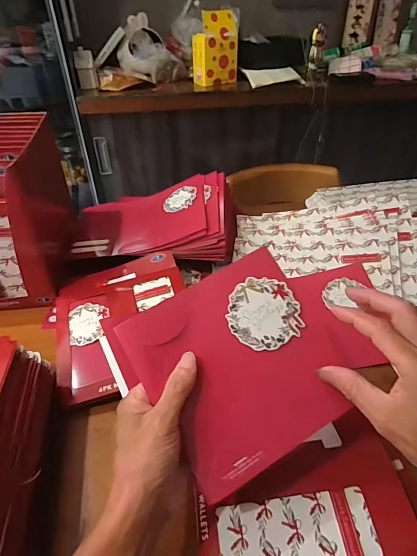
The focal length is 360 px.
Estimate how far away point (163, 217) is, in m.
0.60
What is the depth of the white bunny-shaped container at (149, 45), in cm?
122.1
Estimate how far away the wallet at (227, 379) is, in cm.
33.5
